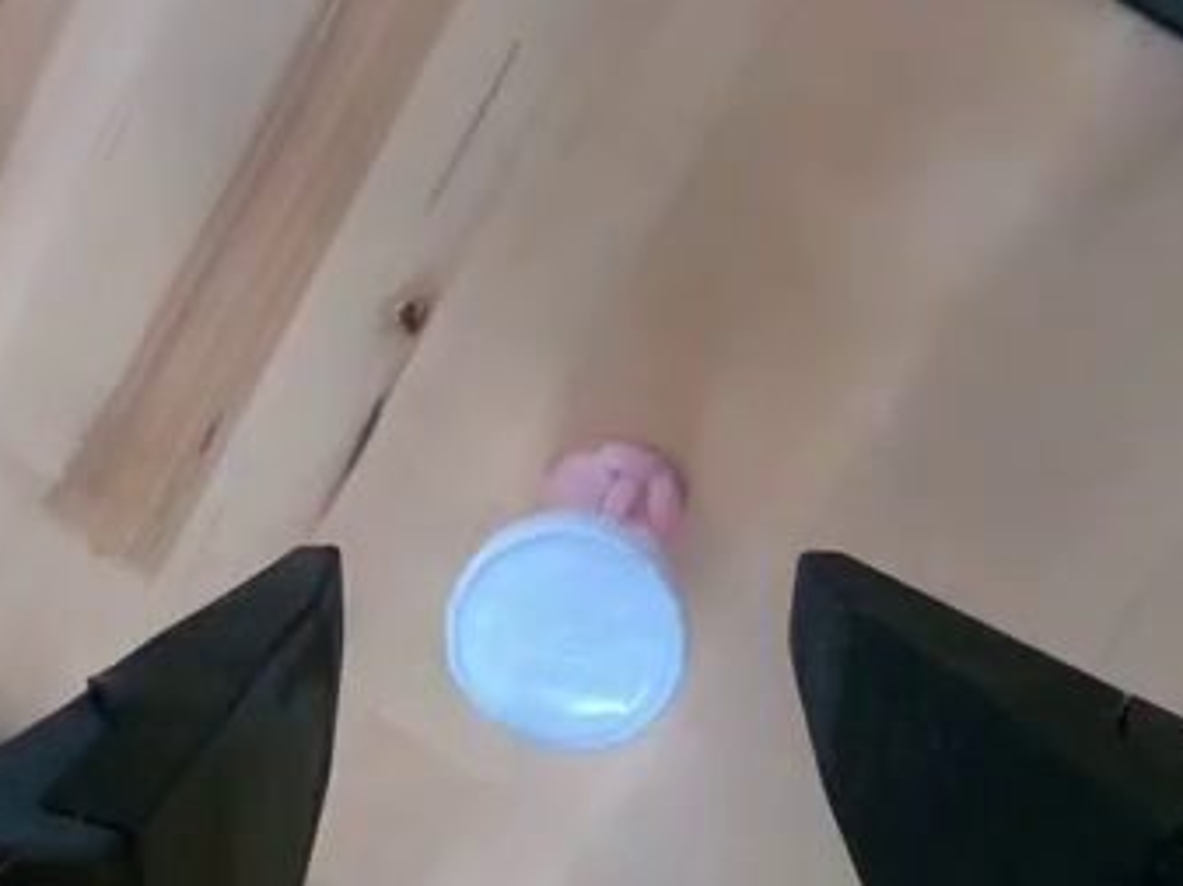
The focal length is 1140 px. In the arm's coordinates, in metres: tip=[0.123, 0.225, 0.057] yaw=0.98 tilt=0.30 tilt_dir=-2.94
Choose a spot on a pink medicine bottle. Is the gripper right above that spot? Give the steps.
Pink medicine bottle: at (565, 621)
Where the gripper would land: (606, 572)
Error right in the image ≈ -0.003 m
Error up in the image ≈ -0.006 m
Image right, in the arm's axes = (cos(yaw), sin(yaw)) = (cos(0.98), sin(0.98)) = (0.557, 0.830)
Image up, in the arm's axes = (-sin(yaw), cos(yaw)) = (-0.830, 0.557)
Move = error right · image right + error up · image up = -0.003 · (0.557, 0.830) + (-0.006) · (-0.830, 0.557) = (0.003, -0.006) m
Target = tip + move = (0.123, 0.225) + (0.003, -0.006) = (0.126, 0.219) m
Distance to move = √(0.003² + (-0.006)²) = 0.007 m
Lined up (within 0.02 m)? 0.007 < 0.02, so yes
